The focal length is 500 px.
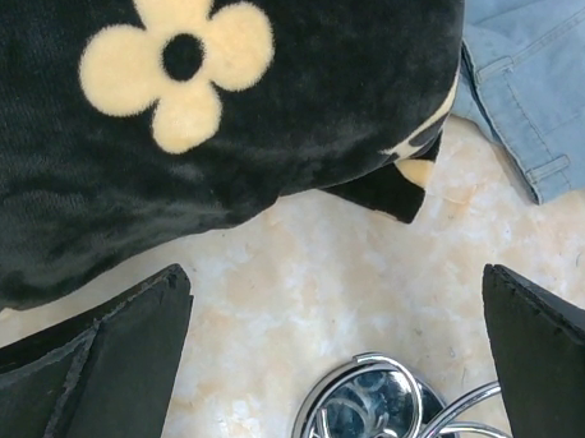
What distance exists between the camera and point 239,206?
0.371 metres

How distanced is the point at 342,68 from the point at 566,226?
13.96 inches

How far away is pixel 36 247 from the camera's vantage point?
307 millimetres

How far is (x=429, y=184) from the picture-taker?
1.665ft

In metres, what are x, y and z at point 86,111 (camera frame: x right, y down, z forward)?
(-0.105, -0.055, 0.263)

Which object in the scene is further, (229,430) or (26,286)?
(229,430)

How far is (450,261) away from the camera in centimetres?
48.8

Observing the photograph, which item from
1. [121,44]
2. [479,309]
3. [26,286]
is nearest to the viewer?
[121,44]

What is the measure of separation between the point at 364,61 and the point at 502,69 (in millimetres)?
278

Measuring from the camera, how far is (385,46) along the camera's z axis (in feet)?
1.063

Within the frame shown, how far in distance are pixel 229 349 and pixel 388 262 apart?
168 millimetres

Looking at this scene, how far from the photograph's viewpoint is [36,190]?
280 mm

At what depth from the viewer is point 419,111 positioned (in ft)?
1.229

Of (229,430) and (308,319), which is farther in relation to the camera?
(308,319)

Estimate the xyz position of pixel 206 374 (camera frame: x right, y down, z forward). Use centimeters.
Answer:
(-7.1, 12.9, 42.0)

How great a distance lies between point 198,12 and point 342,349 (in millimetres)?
305

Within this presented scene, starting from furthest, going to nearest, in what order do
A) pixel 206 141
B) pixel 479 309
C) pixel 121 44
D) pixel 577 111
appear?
pixel 577 111 → pixel 479 309 → pixel 206 141 → pixel 121 44

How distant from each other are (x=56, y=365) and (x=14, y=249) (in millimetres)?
250

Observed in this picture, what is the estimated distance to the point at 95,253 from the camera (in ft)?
1.139

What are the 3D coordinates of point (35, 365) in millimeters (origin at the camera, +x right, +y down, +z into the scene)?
(-40, 23, 81)

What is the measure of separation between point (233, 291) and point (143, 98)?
8.48 inches

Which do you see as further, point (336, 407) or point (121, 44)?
point (336, 407)

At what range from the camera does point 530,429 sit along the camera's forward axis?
10.8 cm
